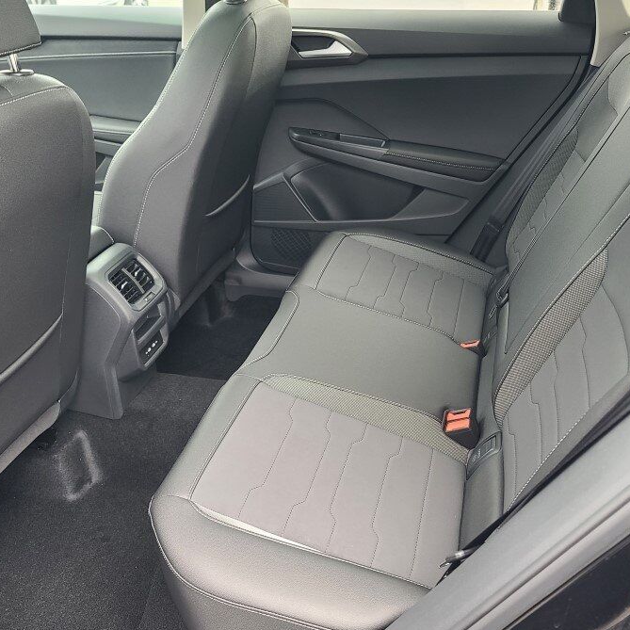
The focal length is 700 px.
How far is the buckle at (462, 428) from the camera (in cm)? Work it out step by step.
Edge pixels: (468, 407), (468, 449)
True size ≈ 7.3 cm
Size in the image = 449 - 407 = 42 px
Depth = focal length * true size / size in the image = 700 * 7.3 / 42 = 121.7 cm
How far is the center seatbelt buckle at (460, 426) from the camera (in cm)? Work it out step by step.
Edge pixels: (468, 407), (468, 449)
True size ≈ 7.3 cm
Size in the image = 449 - 407 = 42 px
Depth = focal length * true size / size in the image = 700 * 7.3 / 42 = 121.7 cm
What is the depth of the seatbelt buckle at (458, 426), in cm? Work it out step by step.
Edge pixels: (467, 407), (468, 449)
True size ≈ 7.3 cm
Size in the image = sqrt((468 - 467)^2 + (449 - 407)^2) = 42 px
Depth = focal length * true size / size in the image = 700 * 7.3 / 42 = 121.7 cm
